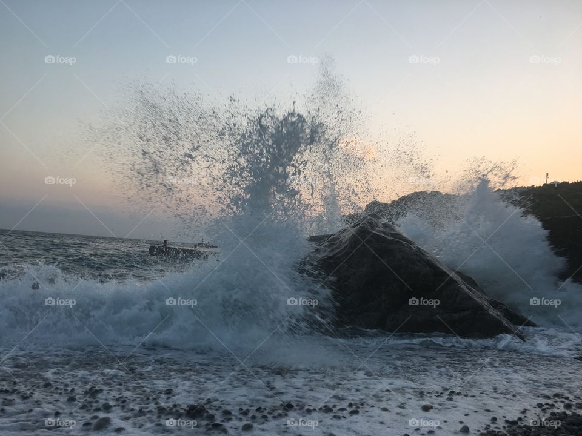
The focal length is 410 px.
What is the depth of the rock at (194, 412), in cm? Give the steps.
Edge pixels: (185, 411), (207, 411)
Real size: about 25.9 cm
Apparent size = 207 - 185 = 22 px
Distance from the camera = focal length * real size / apparent size = 410 * 25.9 / 22 = 482.7 cm
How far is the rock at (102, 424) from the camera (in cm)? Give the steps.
Edge pixels: (92, 427), (110, 419)
Real size: about 21.8 cm
Apparent size = sqrt((110 - 92)^2 + (427 - 419)^2) = 20 px
Distance from the camera = focal length * real size / apparent size = 410 * 21.8 / 20 = 446.9 cm
